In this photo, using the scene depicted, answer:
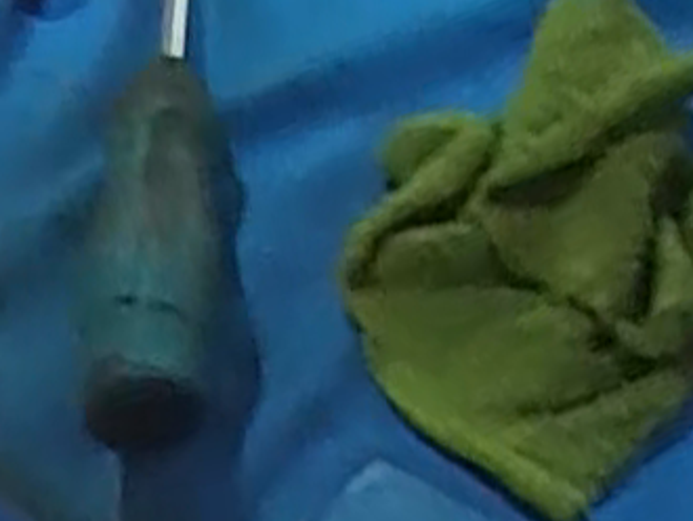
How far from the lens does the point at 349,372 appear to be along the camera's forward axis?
352 millimetres

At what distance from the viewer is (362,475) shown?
335 mm

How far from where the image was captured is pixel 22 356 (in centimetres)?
35.0

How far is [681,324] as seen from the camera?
1.113ft

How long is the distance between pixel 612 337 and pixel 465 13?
0.125 m

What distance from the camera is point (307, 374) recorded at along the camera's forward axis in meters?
0.351

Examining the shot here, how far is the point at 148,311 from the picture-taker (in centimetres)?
33.0

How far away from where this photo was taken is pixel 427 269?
14.28 inches

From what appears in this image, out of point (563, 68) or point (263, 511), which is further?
point (563, 68)

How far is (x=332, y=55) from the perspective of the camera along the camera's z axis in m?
0.408

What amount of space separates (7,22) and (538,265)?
0.166 meters

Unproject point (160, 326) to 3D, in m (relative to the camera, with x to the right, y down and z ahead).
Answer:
(-0.039, 0.014, 0.330)

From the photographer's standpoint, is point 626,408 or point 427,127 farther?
point 427,127

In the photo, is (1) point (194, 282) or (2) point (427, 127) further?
(2) point (427, 127)

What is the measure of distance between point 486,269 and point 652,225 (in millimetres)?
40

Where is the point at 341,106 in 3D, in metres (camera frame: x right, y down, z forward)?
(-0.001, -0.040, 0.408)

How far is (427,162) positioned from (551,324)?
0.052 meters

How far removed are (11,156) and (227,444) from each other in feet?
0.334

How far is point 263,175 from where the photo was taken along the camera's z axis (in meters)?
0.398

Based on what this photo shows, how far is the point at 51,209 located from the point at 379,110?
8.7 centimetres

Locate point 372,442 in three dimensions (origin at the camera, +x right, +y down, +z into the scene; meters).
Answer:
(0.006, 0.039, 0.341)
